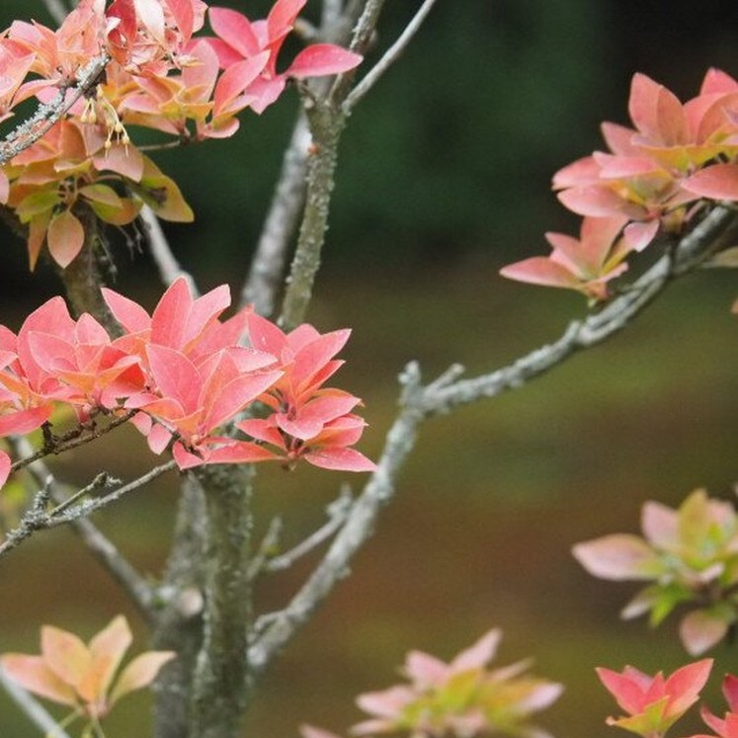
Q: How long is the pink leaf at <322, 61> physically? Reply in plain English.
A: I'd guess 2.9 cm.
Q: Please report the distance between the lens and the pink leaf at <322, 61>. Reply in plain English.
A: It's roughly 70.8 cm from the lens.
